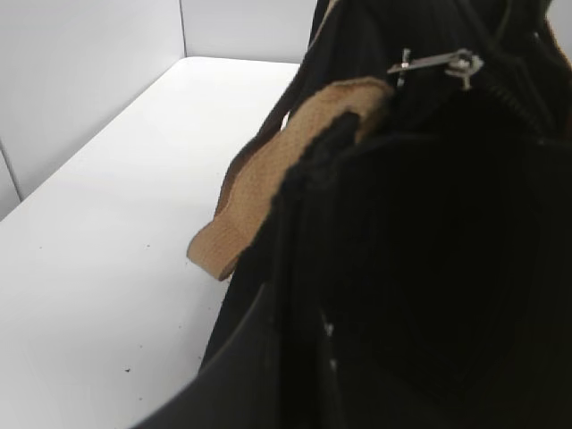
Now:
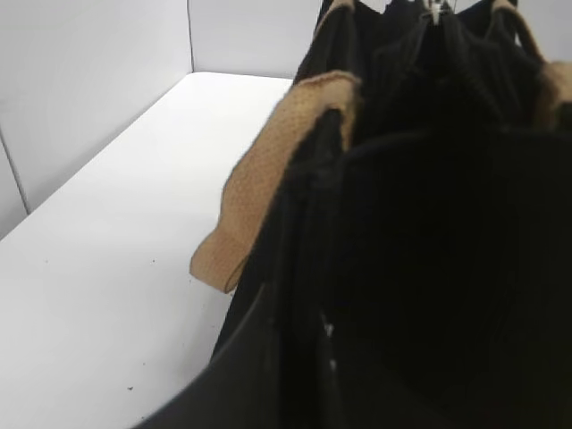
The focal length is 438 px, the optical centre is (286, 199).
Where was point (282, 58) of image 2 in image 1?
[280, 41]
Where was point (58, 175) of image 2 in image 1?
[51, 162]
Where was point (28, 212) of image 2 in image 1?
[21, 199]
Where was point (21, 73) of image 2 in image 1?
[9, 58]
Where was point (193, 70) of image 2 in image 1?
[186, 55]
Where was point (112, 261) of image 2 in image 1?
[107, 246]
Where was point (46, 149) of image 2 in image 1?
[38, 136]
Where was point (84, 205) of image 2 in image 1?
[78, 191]
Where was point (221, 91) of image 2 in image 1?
[215, 76]
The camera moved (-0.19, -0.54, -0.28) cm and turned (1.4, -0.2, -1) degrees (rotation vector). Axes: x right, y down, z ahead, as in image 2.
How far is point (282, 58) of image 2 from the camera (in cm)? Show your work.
Same point in image 1: (280, 41)
Lens distortion: small
Corrected for the turn = (280, 41) rotated by (-1.4, 0.2, 1) degrees = (284, 53)
Disparity in y = 53 − 58 = -5 px, too small to triangulate
Depth ≈ 65.7 cm
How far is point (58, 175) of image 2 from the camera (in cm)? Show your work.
Same point in image 1: (51, 162)
Lens distortion: small
Corrected for the turn = (51, 162) rotated by (-1.4, 0.2, 1) degrees = (54, 169)
Disparity in y = 169 − 175 = -6 px, too small to triangulate
Depth ≈ 41.8 cm
